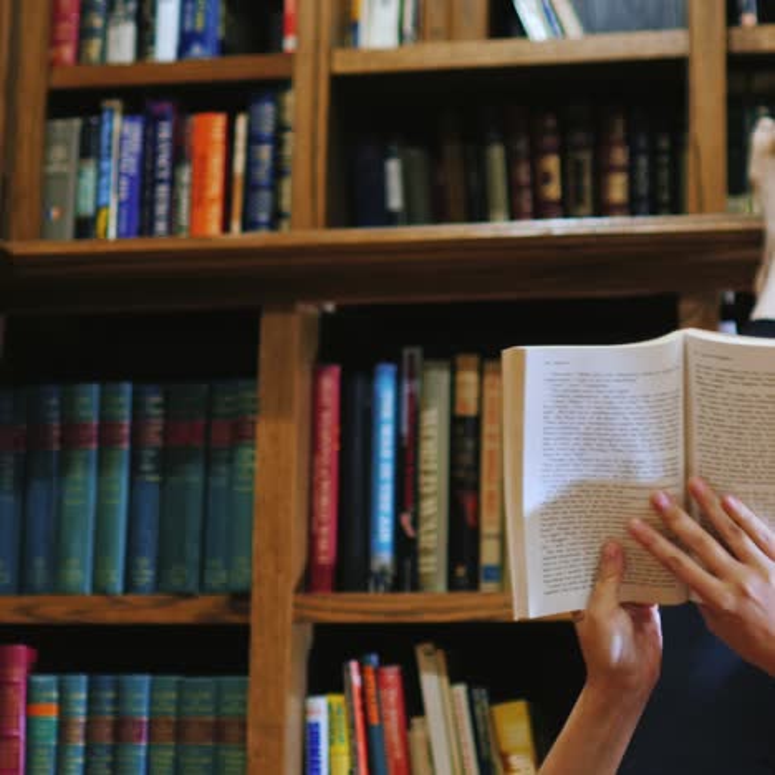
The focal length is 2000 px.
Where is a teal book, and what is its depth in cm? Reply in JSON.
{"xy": [113, 487], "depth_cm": 208.5}
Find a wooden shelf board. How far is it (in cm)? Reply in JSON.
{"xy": [514, 53], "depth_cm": 209.3}
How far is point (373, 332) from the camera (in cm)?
229.2
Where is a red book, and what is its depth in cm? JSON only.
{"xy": [325, 477], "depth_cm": 206.9}
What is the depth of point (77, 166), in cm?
216.2
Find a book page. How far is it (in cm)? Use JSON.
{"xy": [590, 466], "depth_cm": 160.2}
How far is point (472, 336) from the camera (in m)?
2.294
